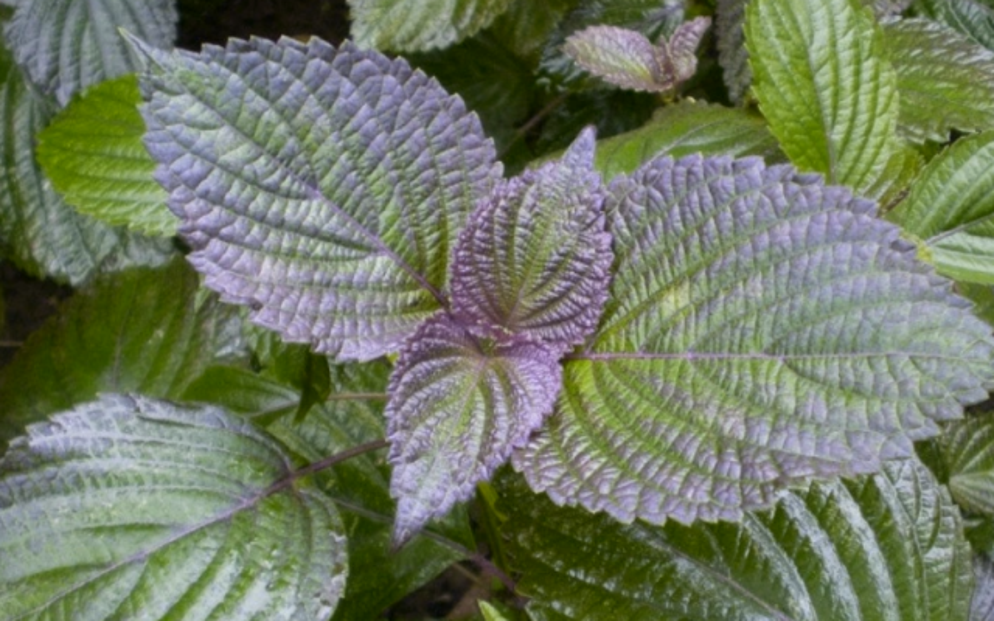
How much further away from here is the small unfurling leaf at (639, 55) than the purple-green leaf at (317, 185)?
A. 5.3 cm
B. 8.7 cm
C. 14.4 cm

B

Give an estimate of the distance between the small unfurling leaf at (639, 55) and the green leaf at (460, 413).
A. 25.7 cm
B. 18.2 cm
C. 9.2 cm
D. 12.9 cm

D

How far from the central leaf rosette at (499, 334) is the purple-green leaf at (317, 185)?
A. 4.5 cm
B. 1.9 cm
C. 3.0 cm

A

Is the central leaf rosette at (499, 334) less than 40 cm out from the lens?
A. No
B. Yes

B

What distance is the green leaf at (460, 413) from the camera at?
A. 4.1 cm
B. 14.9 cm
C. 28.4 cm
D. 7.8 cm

C

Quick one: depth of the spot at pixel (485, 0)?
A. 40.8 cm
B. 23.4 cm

A

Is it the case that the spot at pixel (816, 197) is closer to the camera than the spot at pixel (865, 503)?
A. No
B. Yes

B

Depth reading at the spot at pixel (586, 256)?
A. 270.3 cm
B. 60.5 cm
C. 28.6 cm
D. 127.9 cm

C

